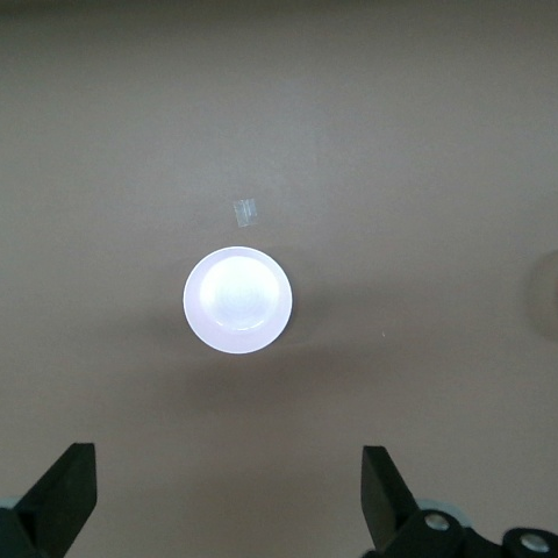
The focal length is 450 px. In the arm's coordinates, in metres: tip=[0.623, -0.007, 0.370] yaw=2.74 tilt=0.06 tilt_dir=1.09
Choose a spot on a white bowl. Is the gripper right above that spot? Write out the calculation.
White bowl: at (236, 291)
Spot straight below the gripper: (252, 291)
Offset right in the image: about -0.020 m
Offset up in the image: about 0.000 m
Image right, in the arm's axes = (cos(yaw), sin(yaw)) = (cos(2.74), sin(2.74)) = (-0.920, 0.391)
Image up, in the arm's axes = (-sin(yaw), cos(yaw)) = (-0.391, -0.920)
Move = offset right * image right + offset up * image up = -0.020 * (-0.920, 0.391) + 0.000 * (-0.391, -0.920) = (0.018, -0.008) m
New position = tip + move = (0.623, -0.007) + (0.018, -0.008) = (0.641, -0.015) m
Length of the move = sqrt(0.018^2 + (-0.008)^2) = 0.01970 m
Lined up (within 0.02 m)? 0.01970 < 0.02, so yes
